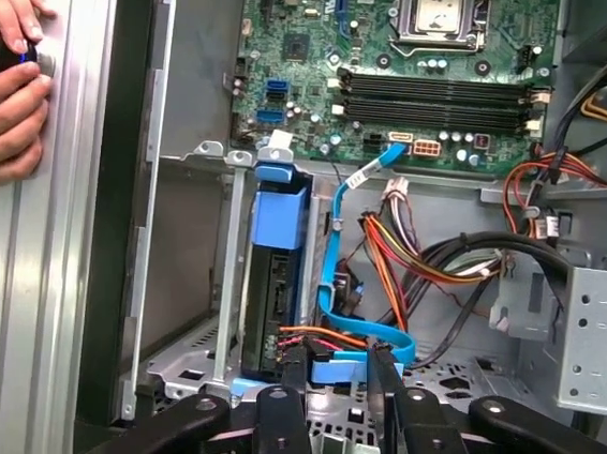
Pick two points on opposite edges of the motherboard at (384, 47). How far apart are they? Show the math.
True size: about 24.7 cm
Opposite edges: (241, 36), (554, 61)
Size in pixels = sqrt((554 - 241)^2 + (61 - 36)^2) = 314 px
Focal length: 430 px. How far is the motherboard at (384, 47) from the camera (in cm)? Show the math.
Depth = focal length * true size / size in pixels = 430 * 24.7 / 314 = 33.8 cm
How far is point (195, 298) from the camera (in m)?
0.327
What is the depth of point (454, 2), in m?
0.325
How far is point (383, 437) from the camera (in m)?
0.113
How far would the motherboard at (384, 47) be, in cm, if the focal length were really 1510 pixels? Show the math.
Depth = focal length * true size / size in pixels = 1510 * 24.7 / 314 = 118.8 cm
